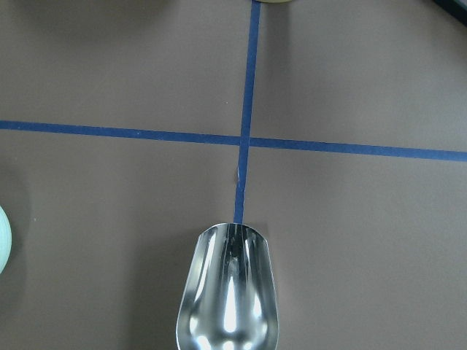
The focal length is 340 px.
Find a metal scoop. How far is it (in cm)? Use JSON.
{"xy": [228, 313], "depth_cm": 33.5}
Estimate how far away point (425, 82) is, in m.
0.363
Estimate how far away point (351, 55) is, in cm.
36.9
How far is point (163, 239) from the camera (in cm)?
36.9
